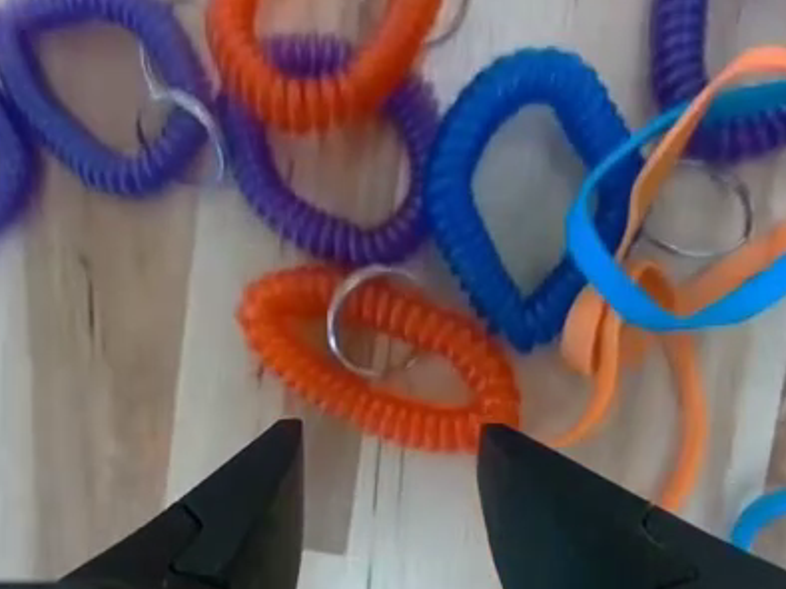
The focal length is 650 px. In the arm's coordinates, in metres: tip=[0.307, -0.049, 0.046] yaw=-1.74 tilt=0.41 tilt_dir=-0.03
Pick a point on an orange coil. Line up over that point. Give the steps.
Orange coil: at (290, 296)
Spot straight below the gripper: (387, 444)
Gap right in the image ≈ -0.021 m
Gap up in the image ≈ 0.033 m
Image right, in the arm's axes = (cos(yaw), sin(yaw)) = (cos(-1.74), sin(-1.74)) = (-0.168, -0.986)
Image up, in the arm's axes = (-sin(yaw), cos(yaw)) = (0.986, -0.168)
Move = gap right × image right + gap up × image up = -0.021 × (-0.168, -0.986) + 0.033 × (0.986, -0.168) = (0.036, 0.015) m
Target = tip + move = (0.307, -0.049) + (0.036, 0.015) = (0.343, -0.034) m
Distance to move = √(0.036² + 0.015²) = 0.039 m
Lined up to begin with (within 0.02 m)? 0.039 ≥ 0.02, so no
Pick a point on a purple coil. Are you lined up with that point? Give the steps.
Purple coil: at (741, 136)
Spot straight below the gripper: (387, 444)
Gap right in the image ≈ 0.072 m
Gap up in the image ≈ 0.062 m
Image right, in the arm's axes = (cos(yaw), sin(yaw)) = (cos(-1.74), sin(-1.74)) = (-0.168, -0.986)
Image up, in the arm's axes = (-sin(yaw), cos(yaw)) = (0.986, -0.168)
Move = gap right × image right + gap up × image up = 0.072 × (-0.168, -0.986) + 0.062 × (0.986, -0.168) = (0.049, -0.081) m
Target = tip + move = (0.307, -0.049) + (0.049, -0.081) = (0.356, -0.130) m
Distance to move = √(0.049² + (-0.081)²) = 0.095 m
Lined up (within 0.02 m)? 0.095 ≥ 0.02, so no
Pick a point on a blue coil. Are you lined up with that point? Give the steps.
Blue coil: at (537, 74)
Spot straight below the gripper: (387, 444)
Gap right in the image ≈ 0.029 m
Gap up in the image ≈ 0.072 m
Image right, in the arm's axes = (cos(yaw), sin(yaw)) = (cos(-1.74), sin(-1.74)) = (-0.168, -0.986)
Image up, in the arm's axes = (-sin(yaw), cos(yaw)) = (0.986, -0.168)
Move = gap right × image right + gap up × image up = 0.029 × (-0.168, -0.986) + 0.072 × (0.986, -0.168) = (0.066, -0.041) m
Target = tip + move = (0.307, -0.049) + (0.066, -0.041) = (0.373, -0.090) m
Distance to move = √(0.066² + (-0.041)²) = 0.078 m
Lined up (within 0.02 m)? 0.078 ≥ 0.02, so no
